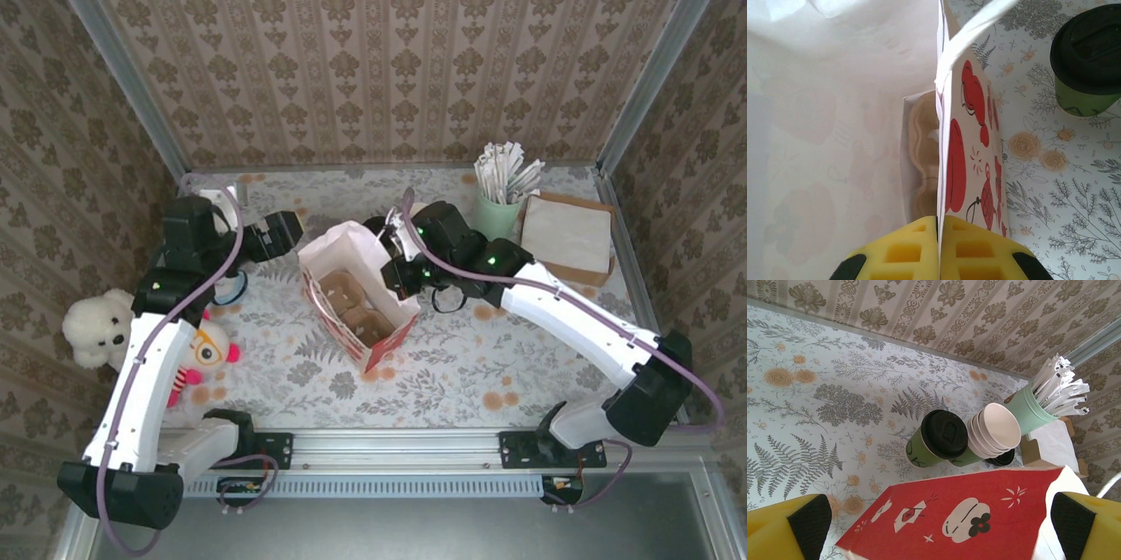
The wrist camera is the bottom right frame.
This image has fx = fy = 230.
Q: How wide do my fingers need to spread to hold the takeout coffee near x=937, y=439 in cm?
A: 7.9 centimetres
Q: Estimate the physical length of the takeout coffee near x=937, y=439 from the picture. [cm]
A: close to 11.8 centimetres
Q: From where this photo was taken, how far away is the takeout coffee near x=937, y=439 in cm?
A: Depth: 35.4 centimetres.
